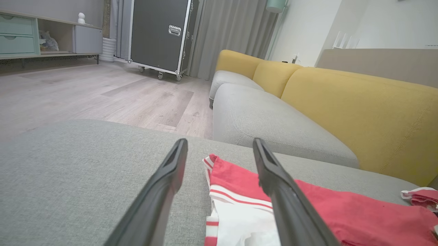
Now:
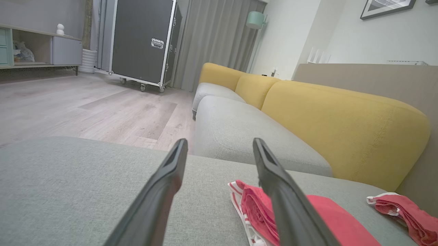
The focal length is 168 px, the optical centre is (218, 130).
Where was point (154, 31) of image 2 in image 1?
[171, 17]
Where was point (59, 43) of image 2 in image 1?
[80, 32]
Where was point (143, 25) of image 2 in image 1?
[160, 11]
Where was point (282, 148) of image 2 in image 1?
[305, 138]
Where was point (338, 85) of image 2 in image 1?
[367, 72]
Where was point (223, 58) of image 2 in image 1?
[241, 44]
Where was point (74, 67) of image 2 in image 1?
[95, 56]
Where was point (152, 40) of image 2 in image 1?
[170, 27]
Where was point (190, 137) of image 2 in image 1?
[207, 126]
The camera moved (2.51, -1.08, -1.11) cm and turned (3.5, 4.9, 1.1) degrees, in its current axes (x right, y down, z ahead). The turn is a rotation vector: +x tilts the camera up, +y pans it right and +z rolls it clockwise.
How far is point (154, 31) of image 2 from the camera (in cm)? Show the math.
Match in image 1: (171, 17)
Lens distortion: small
Corrected for the turn = (171, 17) rotated by (-3.5, -4.9, -1.1) degrees = (155, 29)
Parallax in y = 29 - 31 = -2 px, too small to triangulate
Estimated depth ≈ 214.7 cm
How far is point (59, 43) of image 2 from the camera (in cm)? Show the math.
Match in image 1: (80, 32)
Lens distortion: too large to triangulate
Estimated depth ≈ 180.4 cm
